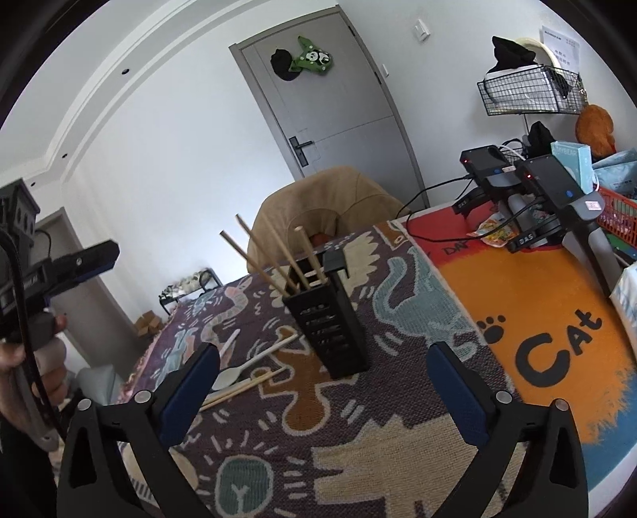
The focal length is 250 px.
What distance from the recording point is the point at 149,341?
7.510 feet

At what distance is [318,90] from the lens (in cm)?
136.4

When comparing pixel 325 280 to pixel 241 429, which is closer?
pixel 325 280

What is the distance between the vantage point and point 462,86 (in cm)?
60.2

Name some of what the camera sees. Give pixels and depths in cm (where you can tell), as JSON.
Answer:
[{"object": "red basket", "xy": [617, 215]}, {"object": "spoons", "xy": [231, 375], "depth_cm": 32.9}, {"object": "holder", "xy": [331, 319], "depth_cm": 22.5}, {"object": "orange cat mat", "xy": [538, 311]}]

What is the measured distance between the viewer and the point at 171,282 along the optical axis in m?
2.162

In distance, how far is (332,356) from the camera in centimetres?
24.8

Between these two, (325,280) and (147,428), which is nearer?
(147,428)

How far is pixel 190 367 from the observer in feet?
0.275

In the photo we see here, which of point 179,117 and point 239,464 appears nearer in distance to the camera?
point 239,464

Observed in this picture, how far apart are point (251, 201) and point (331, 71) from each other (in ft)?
3.843

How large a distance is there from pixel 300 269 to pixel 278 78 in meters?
1.747

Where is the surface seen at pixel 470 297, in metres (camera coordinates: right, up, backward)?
(0.195, -0.030, -0.281)

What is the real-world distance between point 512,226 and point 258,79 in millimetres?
1813

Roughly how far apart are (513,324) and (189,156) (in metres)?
2.112

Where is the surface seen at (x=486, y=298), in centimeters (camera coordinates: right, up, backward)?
(21.2, -3.1, -26.6)

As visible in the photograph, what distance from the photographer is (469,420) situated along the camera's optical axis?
6.2cm

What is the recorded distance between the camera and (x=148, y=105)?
129.7 cm
